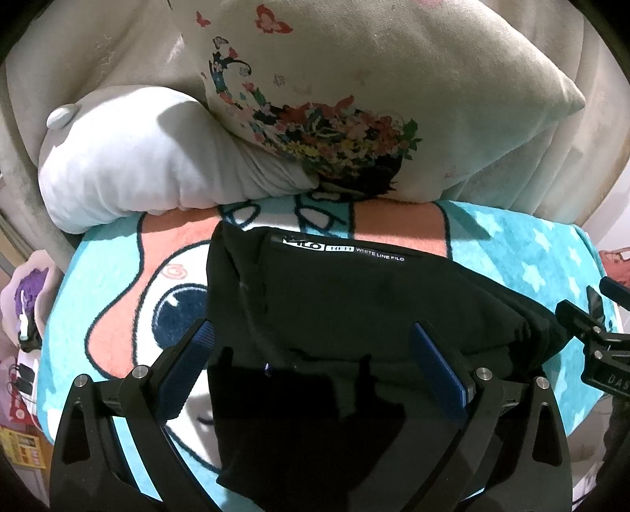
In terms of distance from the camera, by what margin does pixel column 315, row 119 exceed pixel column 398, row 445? 1.7 inches
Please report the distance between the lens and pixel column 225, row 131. 9.7 inches
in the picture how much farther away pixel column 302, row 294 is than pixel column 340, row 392 2.0 inches
